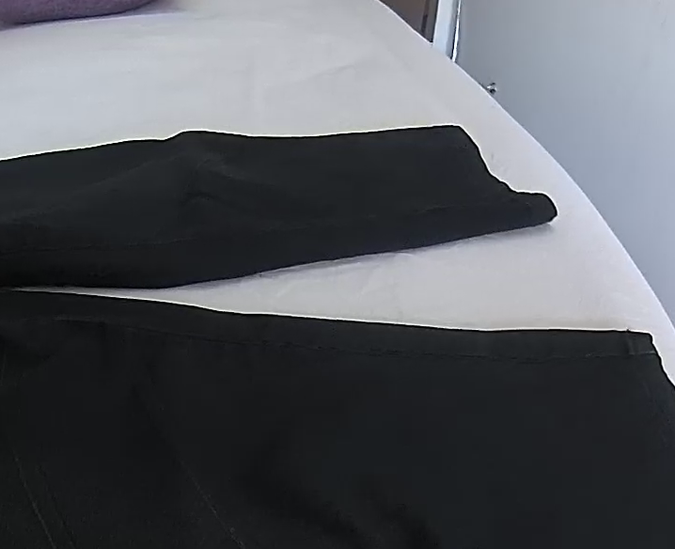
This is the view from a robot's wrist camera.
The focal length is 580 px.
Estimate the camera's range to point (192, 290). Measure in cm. It's about 34.0 cm away.
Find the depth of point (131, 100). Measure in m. I'd estimate 0.683 m.
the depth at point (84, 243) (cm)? It's about 34.1 cm away.
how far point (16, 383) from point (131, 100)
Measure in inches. Just about 20.3 in.
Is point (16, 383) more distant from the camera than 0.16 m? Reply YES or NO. YES
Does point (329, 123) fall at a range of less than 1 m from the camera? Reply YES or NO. YES
